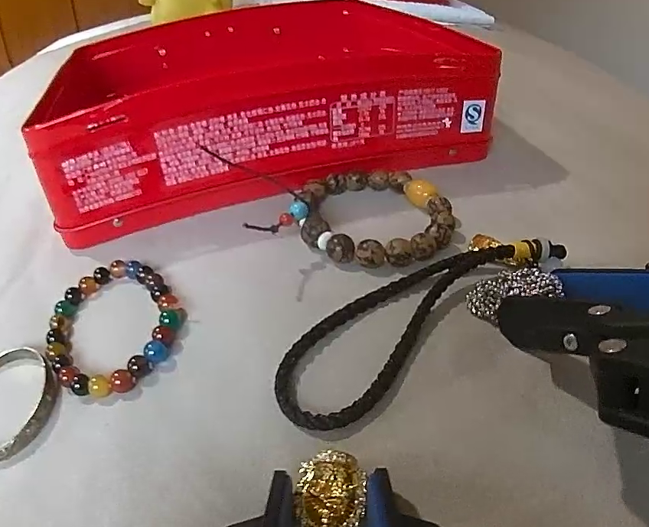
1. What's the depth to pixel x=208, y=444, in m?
That's 0.127 m.
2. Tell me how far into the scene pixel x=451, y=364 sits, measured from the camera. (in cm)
I'd say 14.7 cm.
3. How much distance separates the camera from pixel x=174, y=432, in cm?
Depth: 13.0 cm.
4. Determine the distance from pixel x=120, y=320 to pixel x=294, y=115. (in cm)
Approximately 11.9 cm.
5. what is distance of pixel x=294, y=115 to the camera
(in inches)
8.3 in from the camera.
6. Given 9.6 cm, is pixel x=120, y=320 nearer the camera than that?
No.
